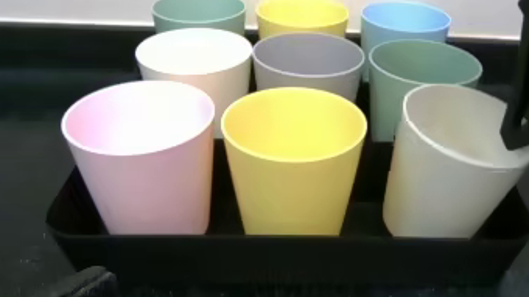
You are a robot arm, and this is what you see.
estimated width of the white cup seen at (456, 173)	0.063 m.
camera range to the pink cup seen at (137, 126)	0.290 m.
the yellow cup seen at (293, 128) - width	0.065 m.
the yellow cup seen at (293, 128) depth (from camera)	0.294 m.
